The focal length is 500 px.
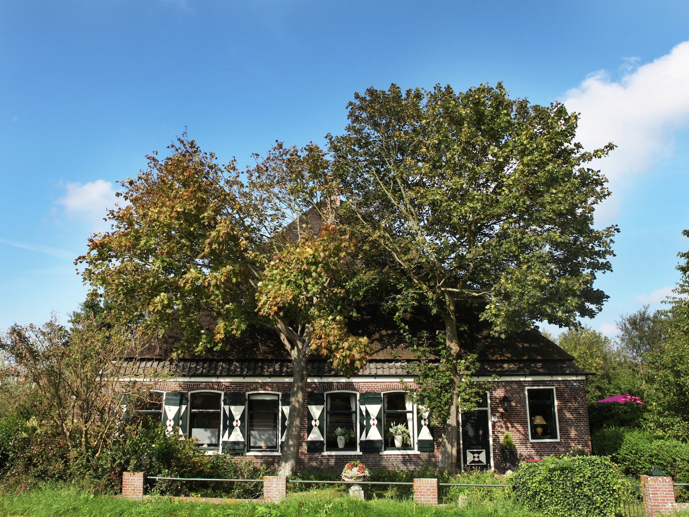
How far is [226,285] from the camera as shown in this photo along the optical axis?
1330 centimetres

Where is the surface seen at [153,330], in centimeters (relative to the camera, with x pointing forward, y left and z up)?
(1339, 510, -191)

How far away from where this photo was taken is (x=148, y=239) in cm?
1258

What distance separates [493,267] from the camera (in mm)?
13889

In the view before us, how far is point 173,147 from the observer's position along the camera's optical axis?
14310 mm

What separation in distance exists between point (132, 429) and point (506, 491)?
26.8 feet

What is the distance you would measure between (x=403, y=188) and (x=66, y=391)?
33.3 ft

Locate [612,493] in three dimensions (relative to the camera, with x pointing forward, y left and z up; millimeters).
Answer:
(8705, -4640, -4066)

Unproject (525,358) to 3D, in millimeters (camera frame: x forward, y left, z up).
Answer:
(16313, -5865, -3254)

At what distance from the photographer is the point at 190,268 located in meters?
12.5

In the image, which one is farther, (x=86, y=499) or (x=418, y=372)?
(x=418, y=372)

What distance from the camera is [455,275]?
49.3 feet

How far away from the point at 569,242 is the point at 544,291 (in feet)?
5.24

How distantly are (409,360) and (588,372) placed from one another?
233 inches

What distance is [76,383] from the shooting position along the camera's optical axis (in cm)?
1065

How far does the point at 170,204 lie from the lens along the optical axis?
1236 cm

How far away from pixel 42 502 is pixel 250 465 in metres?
5.83

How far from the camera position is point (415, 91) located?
614 inches

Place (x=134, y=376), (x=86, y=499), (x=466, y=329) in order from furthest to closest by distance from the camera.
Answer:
1. (x=466, y=329)
2. (x=134, y=376)
3. (x=86, y=499)

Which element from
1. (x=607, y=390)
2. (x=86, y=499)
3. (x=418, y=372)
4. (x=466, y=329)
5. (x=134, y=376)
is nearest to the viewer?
(x=86, y=499)

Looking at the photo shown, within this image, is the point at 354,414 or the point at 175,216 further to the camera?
the point at 354,414

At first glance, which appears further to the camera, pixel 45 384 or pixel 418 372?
pixel 418 372

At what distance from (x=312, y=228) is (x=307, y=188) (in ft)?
10.8
